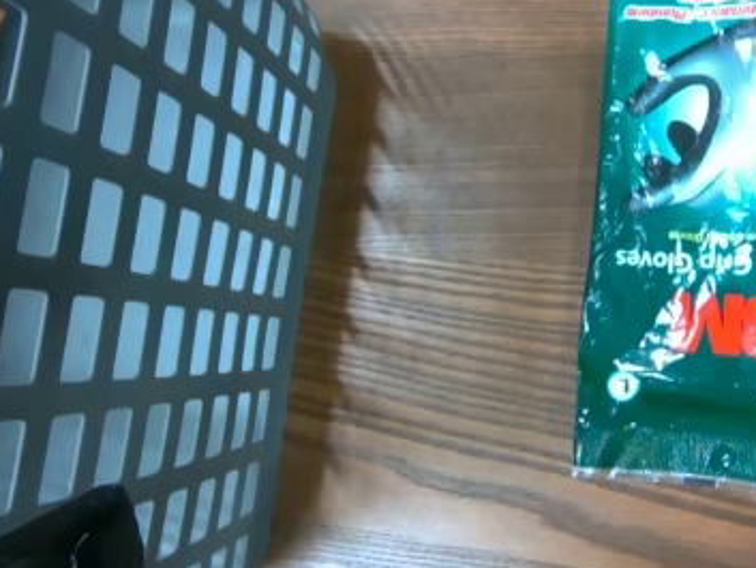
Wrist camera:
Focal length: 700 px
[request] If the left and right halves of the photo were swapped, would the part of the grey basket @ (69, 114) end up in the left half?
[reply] No
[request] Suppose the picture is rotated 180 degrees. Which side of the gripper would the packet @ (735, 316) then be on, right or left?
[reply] Left
